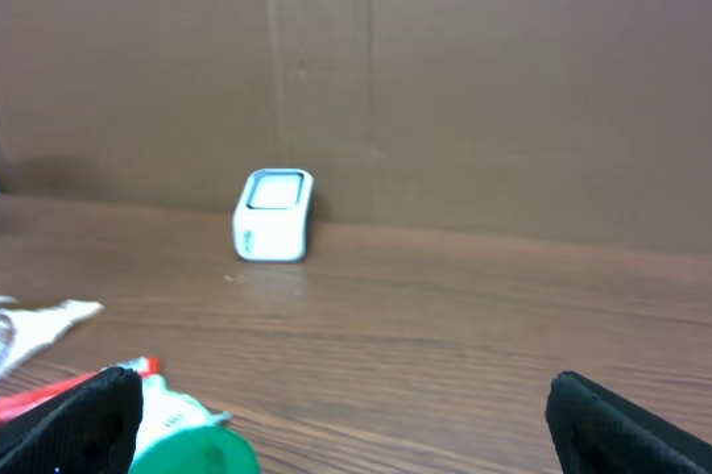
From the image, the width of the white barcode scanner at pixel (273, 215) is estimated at 10 cm.
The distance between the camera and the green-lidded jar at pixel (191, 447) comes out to 21 cm.
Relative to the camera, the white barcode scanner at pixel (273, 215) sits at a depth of 54 cm.
